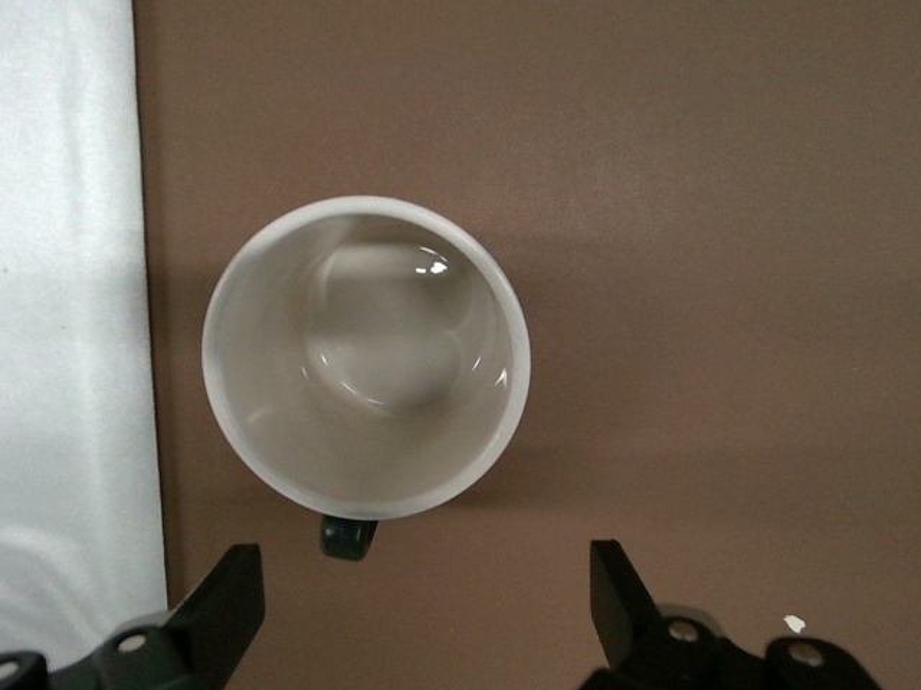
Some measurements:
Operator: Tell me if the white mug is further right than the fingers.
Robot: Nope
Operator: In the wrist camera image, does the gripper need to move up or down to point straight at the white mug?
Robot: Up
